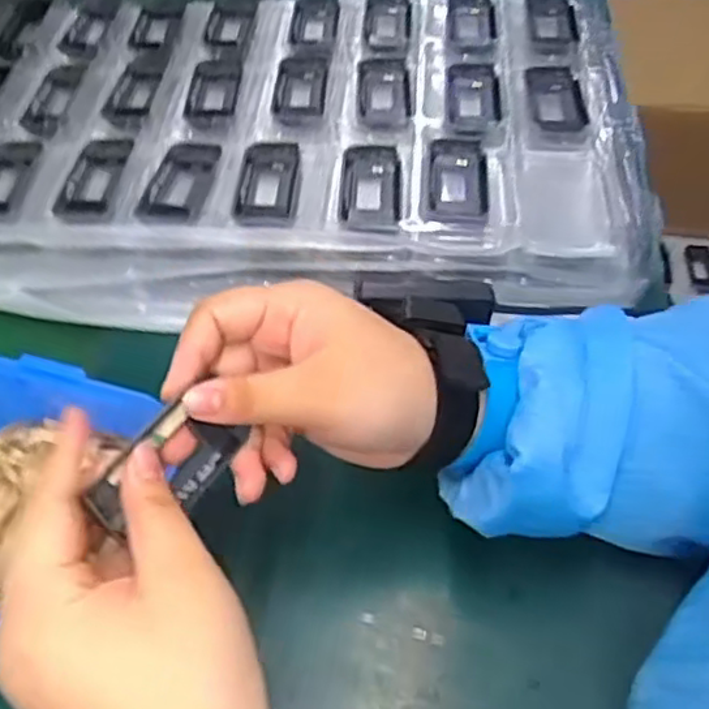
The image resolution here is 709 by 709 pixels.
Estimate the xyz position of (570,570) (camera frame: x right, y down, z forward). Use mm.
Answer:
(107, 106, 407)

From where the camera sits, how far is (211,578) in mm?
287

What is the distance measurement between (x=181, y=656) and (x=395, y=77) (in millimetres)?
415

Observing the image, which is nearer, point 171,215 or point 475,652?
point 475,652

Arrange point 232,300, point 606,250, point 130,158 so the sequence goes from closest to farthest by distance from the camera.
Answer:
point 232,300, point 606,250, point 130,158

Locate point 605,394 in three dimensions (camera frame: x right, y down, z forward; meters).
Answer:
(0.115, 0.017, 0.367)

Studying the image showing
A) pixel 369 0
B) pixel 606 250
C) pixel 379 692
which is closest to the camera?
pixel 379 692

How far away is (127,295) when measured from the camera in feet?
1.649

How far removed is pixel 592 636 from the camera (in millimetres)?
390

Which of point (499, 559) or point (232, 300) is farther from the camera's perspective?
point (499, 559)

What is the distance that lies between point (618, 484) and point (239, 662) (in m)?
0.193

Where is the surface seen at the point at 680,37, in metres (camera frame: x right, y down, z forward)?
(0.375, -0.365, 0.880)

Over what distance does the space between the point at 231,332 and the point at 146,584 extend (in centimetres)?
11.4

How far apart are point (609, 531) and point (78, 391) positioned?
27.1 cm

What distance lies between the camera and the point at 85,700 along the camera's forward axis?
0.260 m

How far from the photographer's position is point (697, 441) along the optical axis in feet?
1.218

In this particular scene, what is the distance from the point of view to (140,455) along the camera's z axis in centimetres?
31.3

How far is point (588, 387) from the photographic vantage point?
35.6 centimetres

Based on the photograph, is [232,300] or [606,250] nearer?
[232,300]

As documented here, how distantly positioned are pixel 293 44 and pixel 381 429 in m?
0.355

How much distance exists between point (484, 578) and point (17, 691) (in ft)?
0.748

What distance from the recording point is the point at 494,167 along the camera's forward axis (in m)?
0.494

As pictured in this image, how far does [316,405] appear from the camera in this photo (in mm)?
327
